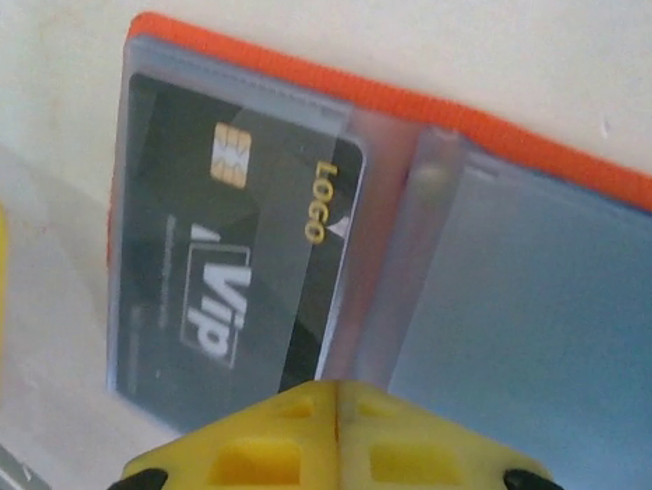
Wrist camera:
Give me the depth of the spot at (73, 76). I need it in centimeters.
13.1
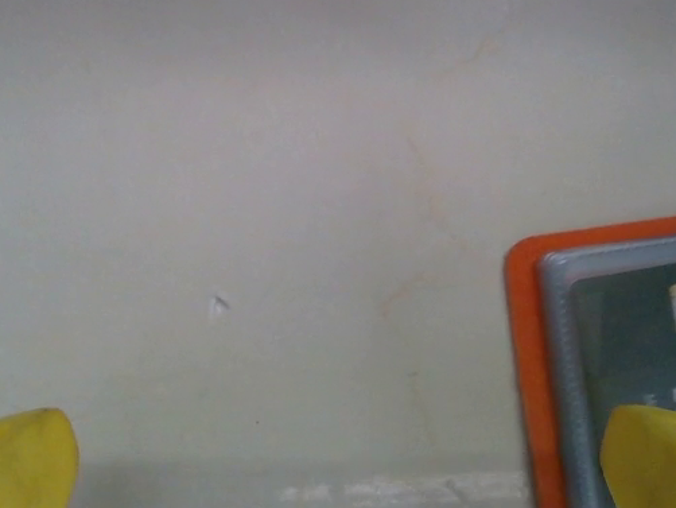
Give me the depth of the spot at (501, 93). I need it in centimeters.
12.5
